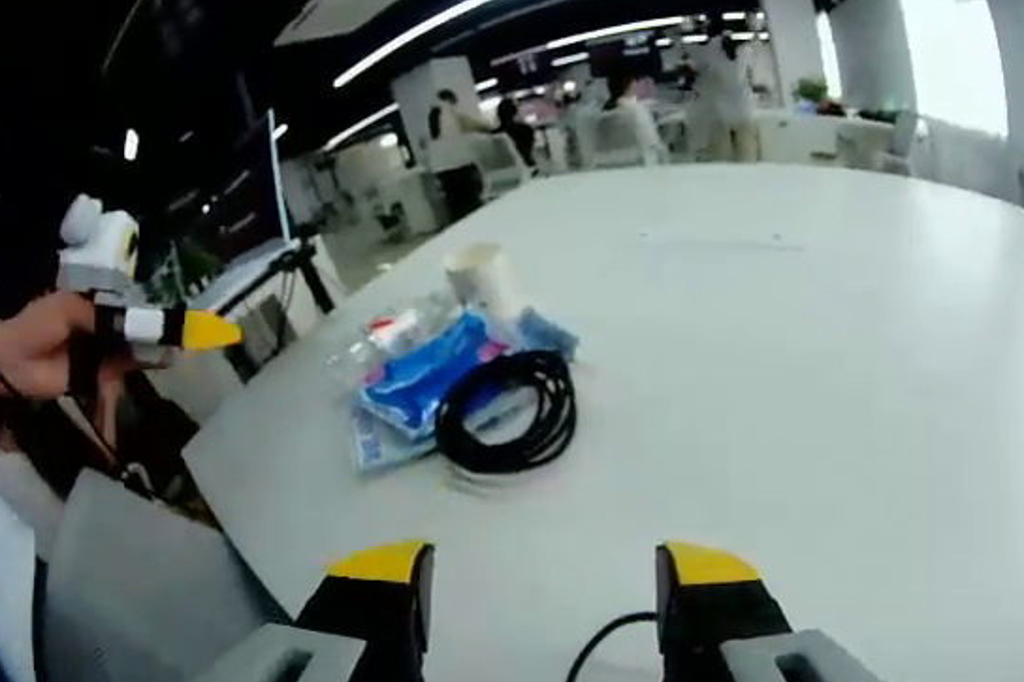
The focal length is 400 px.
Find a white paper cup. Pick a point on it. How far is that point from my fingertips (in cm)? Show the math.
Where the fingertips would meet: at (568, 519), depth: about 12.8 cm
White paper cup: at (480, 274), depth: about 38.5 cm
Ahead = object depth - fingertip depth = 38.5 - 12.8 = 25.7 cm
Right of the fingertips: about -6.5 cm
Down from the fingertips: about -13.7 cm
Distance = sqrt(ahead^2 + right^2 + down^2) = sqrt(25.7^2 + (-6.5)^2 + (-13.7)^2) = 29.8 cm
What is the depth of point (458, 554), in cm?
22.0
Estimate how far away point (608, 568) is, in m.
0.190
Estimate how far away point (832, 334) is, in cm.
28.1
